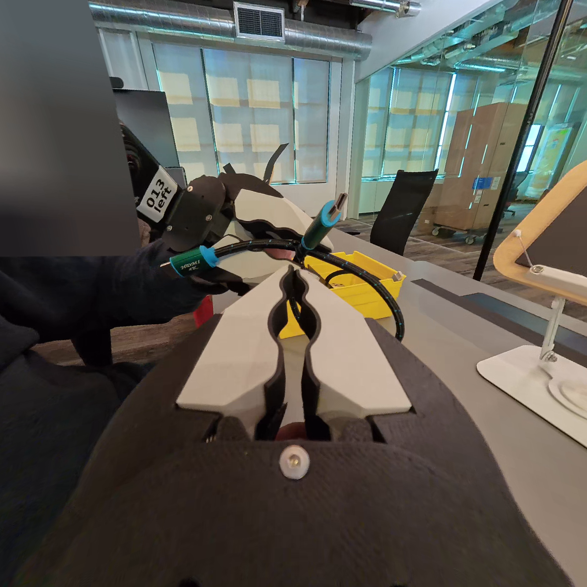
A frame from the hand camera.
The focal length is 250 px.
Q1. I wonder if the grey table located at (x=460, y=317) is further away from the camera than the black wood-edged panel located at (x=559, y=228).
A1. Yes.

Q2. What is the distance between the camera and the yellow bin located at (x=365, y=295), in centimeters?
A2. Depth: 50.7 cm.

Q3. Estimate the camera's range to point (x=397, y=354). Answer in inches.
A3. Maybe 3.1 in.

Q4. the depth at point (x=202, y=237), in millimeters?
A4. Approximately 201 mm.

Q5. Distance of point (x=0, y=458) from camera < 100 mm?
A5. No.

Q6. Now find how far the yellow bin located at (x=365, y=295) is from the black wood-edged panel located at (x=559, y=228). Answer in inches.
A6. Roughly 11.5 in in a straight line.

